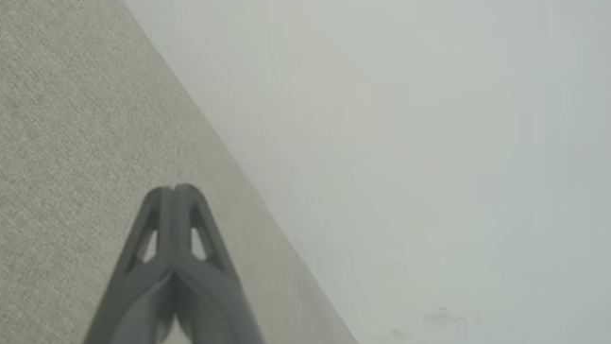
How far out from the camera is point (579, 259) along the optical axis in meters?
0.90

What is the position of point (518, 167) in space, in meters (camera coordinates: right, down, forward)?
(0.304, -0.007, 0.762)

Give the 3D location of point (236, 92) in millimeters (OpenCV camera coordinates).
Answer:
(-94, -110, 639)

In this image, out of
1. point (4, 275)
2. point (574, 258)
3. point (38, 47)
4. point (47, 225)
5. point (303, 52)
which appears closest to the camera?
point (4, 275)

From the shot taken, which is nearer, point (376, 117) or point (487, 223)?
point (376, 117)

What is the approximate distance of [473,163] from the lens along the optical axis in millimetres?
750

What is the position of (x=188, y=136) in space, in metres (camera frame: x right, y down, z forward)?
(-0.098, -0.030, 0.385)

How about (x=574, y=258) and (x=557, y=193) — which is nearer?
(x=557, y=193)

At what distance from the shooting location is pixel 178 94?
0.41 meters

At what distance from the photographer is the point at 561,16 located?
24.54 inches

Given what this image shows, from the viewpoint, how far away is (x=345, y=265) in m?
0.87

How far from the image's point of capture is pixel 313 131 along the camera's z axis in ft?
2.27

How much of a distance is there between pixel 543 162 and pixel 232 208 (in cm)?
53.1

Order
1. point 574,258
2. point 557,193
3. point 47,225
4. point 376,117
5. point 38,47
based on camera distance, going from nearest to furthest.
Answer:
point 47,225 < point 38,47 < point 376,117 < point 557,193 < point 574,258

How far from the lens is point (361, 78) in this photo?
0.65 metres

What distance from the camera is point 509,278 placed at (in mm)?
917

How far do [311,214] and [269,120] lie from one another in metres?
0.19

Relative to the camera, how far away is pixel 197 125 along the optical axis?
41.7 centimetres

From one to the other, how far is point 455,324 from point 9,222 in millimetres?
957

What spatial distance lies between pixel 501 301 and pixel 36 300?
3.040ft

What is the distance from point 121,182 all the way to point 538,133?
0.63m

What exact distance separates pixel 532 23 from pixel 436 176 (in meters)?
0.24

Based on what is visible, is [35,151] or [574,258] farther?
[574,258]
